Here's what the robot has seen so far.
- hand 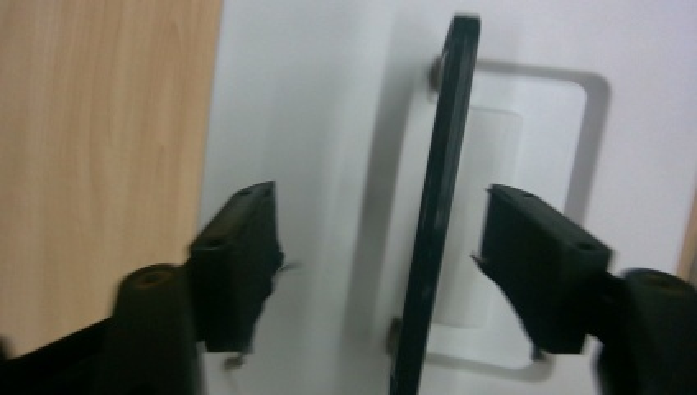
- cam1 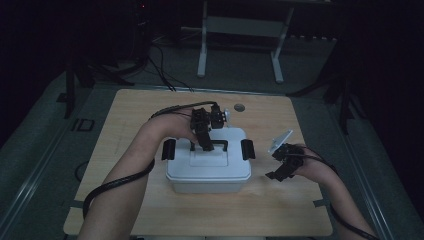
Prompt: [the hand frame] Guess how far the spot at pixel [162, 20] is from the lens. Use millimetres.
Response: Roughly 287 mm.

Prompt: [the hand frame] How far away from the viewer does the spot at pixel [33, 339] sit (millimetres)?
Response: Roughly 327 mm.

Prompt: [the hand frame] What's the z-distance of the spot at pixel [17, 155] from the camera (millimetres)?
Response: Roughly 313 mm.

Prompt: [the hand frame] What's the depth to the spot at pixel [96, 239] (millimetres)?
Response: Roughly 310 mm.

